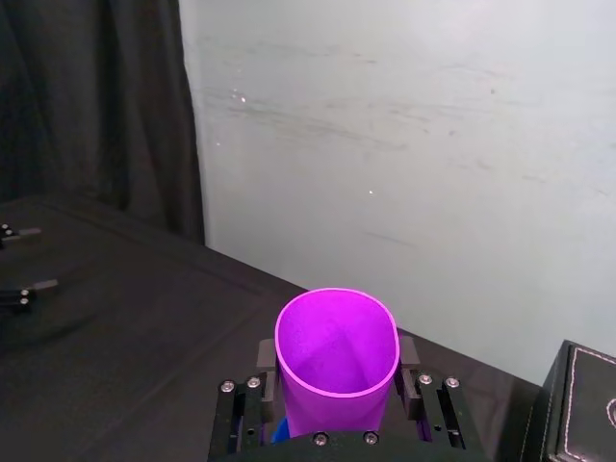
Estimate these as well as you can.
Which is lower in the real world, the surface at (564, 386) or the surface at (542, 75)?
It's the surface at (564, 386).
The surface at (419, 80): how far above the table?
It's 9.9 inches up.
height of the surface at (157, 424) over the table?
It's 0.0 inches up.
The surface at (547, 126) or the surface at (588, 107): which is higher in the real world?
It's the surface at (588, 107).
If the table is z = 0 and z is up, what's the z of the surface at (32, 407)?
It's 0.0 inches up.
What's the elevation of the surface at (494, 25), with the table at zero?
It's 13.2 inches up.
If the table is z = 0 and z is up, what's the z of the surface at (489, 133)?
Its height is 7.4 inches.
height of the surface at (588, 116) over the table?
It's 9.0 inches up.
